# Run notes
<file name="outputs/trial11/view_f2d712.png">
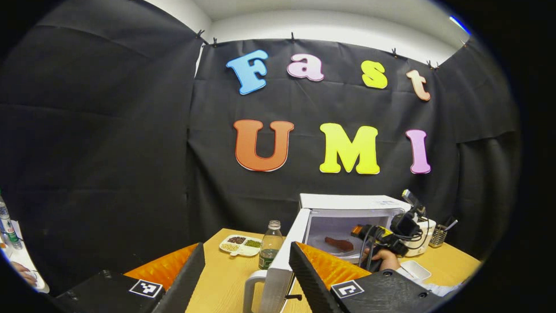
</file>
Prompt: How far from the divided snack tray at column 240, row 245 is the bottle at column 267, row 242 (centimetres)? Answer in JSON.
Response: {"answer_cm": 24.9}

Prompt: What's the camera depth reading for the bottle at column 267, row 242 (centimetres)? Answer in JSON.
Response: {"answer_cm": 39.6}

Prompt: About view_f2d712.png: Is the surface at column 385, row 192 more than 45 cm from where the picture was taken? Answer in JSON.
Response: {"answer": true}

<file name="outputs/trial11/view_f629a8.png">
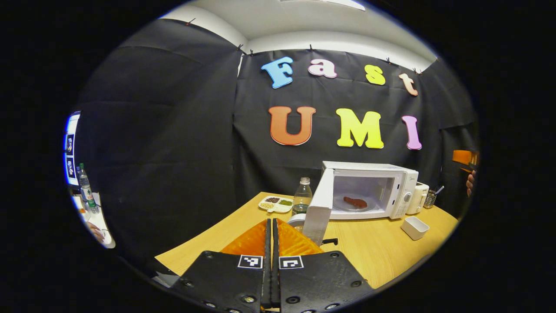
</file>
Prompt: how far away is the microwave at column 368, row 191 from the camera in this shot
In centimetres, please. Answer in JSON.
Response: {"answer_cm": 56.4}

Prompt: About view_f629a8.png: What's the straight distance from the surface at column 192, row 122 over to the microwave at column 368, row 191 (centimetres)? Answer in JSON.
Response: {"answer_cm": 99.6}

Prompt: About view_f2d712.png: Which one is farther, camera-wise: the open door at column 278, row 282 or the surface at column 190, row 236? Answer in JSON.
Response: {"answer": "surface at column 190, row 236"}

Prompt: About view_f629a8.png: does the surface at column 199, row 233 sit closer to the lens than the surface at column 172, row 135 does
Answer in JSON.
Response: {"answer": false}

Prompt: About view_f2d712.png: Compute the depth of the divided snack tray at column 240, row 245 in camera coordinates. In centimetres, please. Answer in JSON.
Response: {"answer_cm": 58.0}

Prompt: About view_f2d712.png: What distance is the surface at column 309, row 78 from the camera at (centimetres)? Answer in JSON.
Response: {"answer_cm": 98.4}

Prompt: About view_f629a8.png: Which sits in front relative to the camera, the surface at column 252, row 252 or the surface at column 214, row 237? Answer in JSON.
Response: {"answer": "surface at column 252, row 252"}

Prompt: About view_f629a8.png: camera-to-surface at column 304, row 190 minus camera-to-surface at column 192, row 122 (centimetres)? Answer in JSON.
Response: {"answer_cm": -24.2}

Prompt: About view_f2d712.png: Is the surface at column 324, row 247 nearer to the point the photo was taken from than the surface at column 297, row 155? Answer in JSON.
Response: {"answer": true}

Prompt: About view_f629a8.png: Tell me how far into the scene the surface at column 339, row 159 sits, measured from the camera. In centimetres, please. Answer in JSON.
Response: {"answer_cm": 80.8}

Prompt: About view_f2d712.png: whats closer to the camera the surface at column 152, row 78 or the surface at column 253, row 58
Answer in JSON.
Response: {"answer": "surface at column 152, row 78"}

